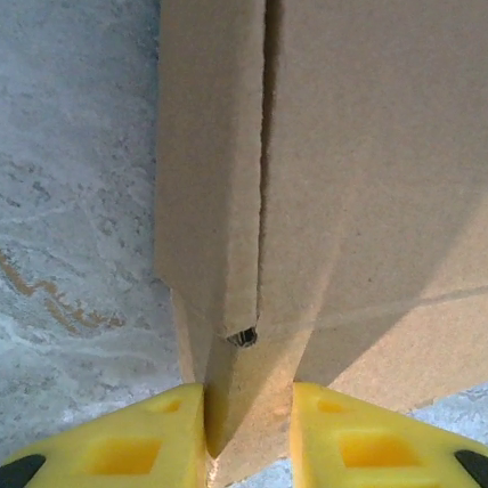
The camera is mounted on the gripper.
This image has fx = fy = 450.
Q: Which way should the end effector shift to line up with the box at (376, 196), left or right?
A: Right
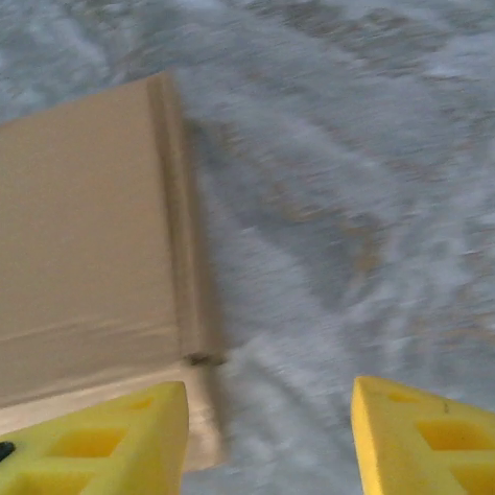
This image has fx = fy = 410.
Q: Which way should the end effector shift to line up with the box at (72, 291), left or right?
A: Left
